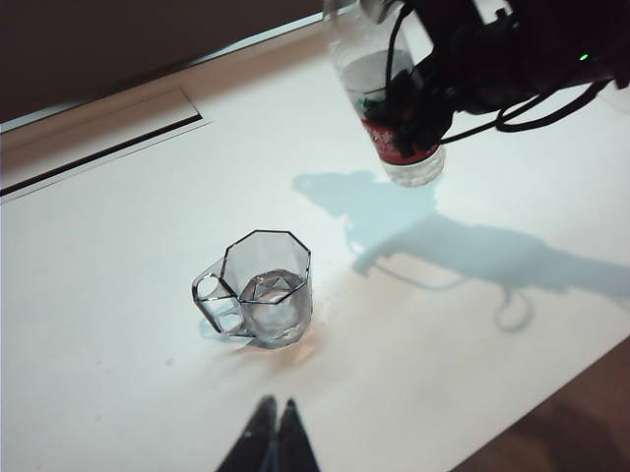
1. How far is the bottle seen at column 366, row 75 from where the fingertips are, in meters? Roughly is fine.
0.31 meters
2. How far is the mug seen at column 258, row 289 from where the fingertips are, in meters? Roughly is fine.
0.39 meters
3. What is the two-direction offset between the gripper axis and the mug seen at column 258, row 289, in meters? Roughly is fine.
left 0.06 meters and down 0.20 meters
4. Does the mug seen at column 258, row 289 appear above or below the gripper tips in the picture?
above
